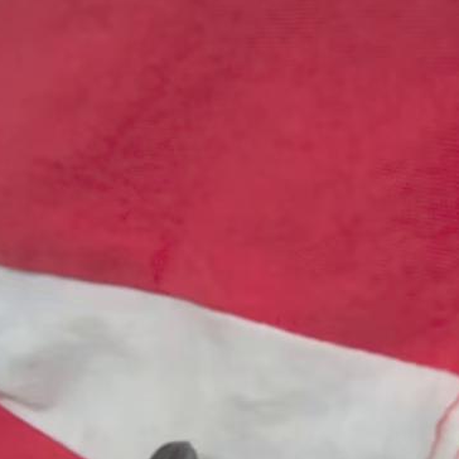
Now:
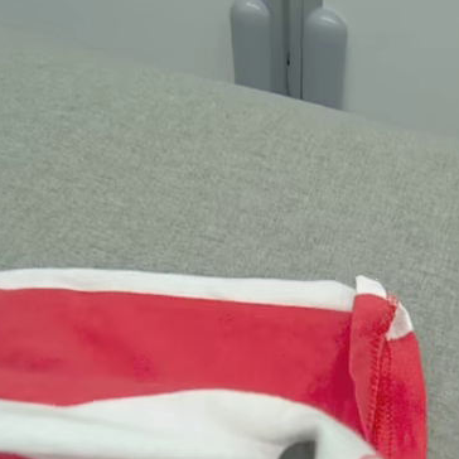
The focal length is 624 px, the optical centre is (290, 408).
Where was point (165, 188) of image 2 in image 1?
out of view
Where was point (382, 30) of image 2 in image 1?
out of view
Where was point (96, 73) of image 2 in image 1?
out of view
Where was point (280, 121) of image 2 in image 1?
out of view
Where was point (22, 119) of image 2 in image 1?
out of view
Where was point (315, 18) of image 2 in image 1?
out of view
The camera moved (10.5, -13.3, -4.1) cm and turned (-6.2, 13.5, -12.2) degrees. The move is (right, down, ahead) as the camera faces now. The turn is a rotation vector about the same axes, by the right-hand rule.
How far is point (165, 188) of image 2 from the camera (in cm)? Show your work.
Same point in image 1: out of view, so can't triangulate
Estimated depth ~ 27.6 cm
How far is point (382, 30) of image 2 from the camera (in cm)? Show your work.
Same point in image 1: out of view, so can't triangulate
Estimated depth ~ 53.7 cm
